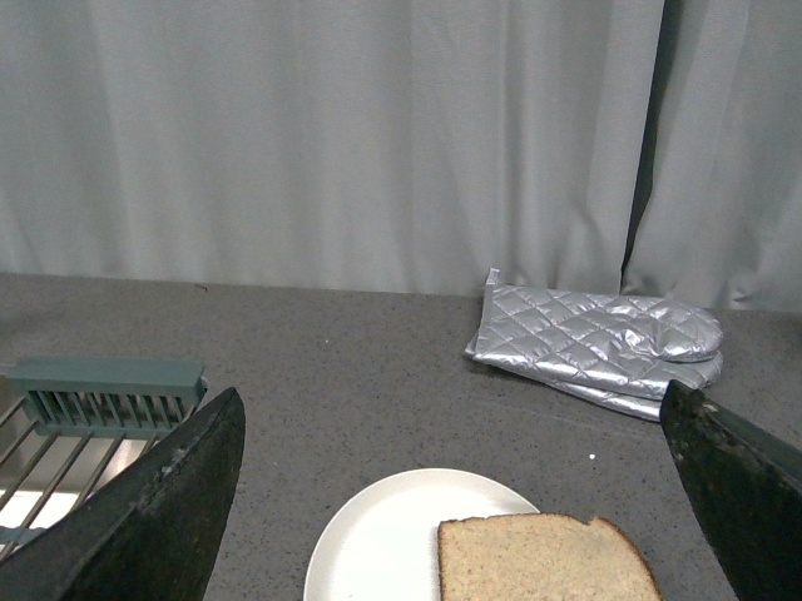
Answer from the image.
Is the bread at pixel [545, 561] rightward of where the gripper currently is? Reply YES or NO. YES
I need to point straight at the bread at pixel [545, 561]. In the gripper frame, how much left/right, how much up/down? 3.4 inches right, 9.8 inches down
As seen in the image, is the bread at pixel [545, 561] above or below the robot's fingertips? below
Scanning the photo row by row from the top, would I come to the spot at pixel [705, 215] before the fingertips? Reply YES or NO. YES
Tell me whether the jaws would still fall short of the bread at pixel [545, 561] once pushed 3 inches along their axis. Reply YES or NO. YES
